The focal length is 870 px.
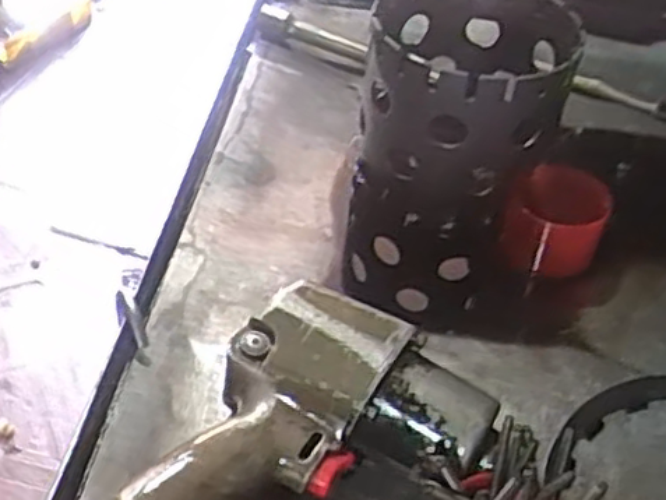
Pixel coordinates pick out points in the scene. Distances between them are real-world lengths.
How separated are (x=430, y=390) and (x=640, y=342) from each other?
19.3 cm

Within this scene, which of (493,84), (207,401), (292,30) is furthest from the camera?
(292,30)

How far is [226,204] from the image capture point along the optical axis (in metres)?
0.608

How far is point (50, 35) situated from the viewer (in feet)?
7.678

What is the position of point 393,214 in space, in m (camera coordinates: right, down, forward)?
(0.045, -0.027, 0.647)

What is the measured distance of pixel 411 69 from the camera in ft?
1.870

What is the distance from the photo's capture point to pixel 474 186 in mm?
614

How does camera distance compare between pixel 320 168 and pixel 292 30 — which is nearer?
pixel 320 168

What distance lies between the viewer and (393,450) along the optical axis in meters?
0.445

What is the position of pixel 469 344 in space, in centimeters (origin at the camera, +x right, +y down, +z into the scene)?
(8.7, 6.0, 55.4)

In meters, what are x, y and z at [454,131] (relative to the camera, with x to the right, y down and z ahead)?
(0.081, -0.079, 0.582)

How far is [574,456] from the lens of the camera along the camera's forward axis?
0.501 meters

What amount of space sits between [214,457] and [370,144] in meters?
0.309

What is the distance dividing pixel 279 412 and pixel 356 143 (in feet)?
0.952

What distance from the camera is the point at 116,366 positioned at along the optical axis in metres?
0.491

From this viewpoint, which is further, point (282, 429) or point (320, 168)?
point (320, 168)

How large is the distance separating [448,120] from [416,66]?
4.2cm

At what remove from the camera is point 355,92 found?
0.761m

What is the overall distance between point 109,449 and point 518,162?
342mm

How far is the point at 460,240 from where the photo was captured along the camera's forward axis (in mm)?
645

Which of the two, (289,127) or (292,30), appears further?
(292,30)

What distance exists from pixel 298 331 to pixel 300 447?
6.0cm

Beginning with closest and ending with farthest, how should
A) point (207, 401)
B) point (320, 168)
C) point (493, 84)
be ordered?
point (207, 401) → point (493, 84) → point (320, 168)
